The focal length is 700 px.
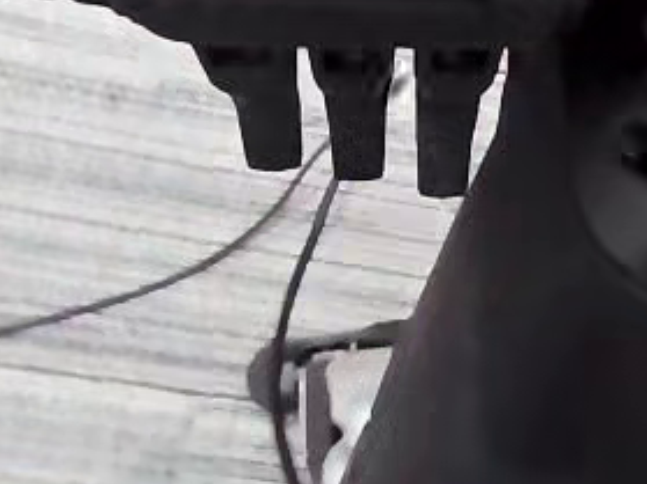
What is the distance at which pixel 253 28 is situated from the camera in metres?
0.069

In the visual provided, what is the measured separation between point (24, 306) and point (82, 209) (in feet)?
0.294

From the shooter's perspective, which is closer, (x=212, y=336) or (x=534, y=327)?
(x=534, y=327)

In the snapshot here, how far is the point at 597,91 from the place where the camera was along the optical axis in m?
0.073

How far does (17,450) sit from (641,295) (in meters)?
0.628

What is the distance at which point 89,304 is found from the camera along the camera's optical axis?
2.065 ft

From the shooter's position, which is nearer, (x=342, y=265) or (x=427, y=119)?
(x=427, y=119)

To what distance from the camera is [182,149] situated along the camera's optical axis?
2.110ft

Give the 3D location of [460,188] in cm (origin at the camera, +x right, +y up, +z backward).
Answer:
(2.7, 1.0, -13.3)

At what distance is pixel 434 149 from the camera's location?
0.122 m

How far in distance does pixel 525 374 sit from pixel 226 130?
1.877 ft

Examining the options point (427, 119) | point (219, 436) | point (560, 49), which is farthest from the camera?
point (219, 436)

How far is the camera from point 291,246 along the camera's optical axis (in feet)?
2.072

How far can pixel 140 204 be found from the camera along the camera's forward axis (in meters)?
0.637

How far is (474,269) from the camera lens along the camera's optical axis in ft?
0.320

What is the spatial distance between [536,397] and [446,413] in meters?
0.019

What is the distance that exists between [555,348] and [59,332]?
23.39 inches

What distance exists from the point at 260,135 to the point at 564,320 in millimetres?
66

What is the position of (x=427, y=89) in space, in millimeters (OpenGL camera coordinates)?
(16, 23, -103)

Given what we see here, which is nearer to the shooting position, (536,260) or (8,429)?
(536,260)

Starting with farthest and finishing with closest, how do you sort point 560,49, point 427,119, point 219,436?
1. point 219,436
2. point 427,119
3. point 560,49

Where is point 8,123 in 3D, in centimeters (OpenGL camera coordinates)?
(-26.4, 10.3, -64.3)

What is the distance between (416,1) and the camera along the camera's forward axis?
0.061 m
